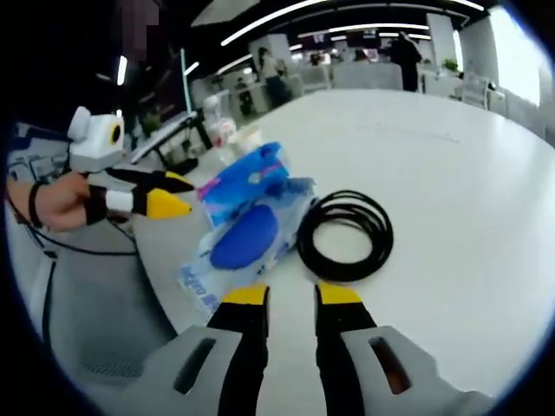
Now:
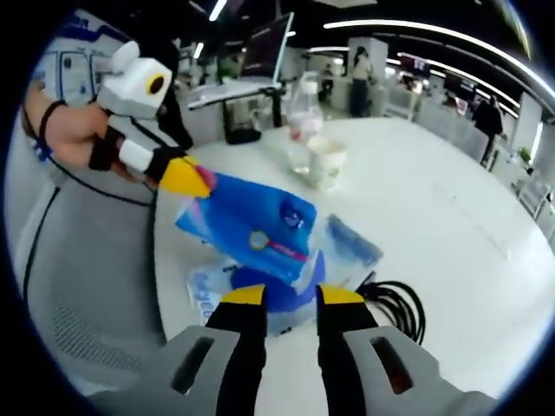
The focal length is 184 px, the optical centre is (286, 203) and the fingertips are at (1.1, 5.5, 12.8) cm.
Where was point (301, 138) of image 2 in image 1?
[222, 141]
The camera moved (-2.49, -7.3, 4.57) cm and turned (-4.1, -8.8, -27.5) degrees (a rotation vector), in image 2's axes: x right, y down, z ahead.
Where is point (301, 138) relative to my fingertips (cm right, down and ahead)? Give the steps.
Same point in image 1: (222, 141)
Lens distortion: too large to triangulate
Estimated depth ≈ 30.5 cm
Right of the camera ≈ 2.6 cm
Down from the camera ≈ -11.3 cm
Offset = (right, down, depth) − fingertips = (2.6, -11.3, 30.5) − (1.1, 5.5, 12.8) = (1.5, -16.8, 17.7) cm
Between the fingers? no
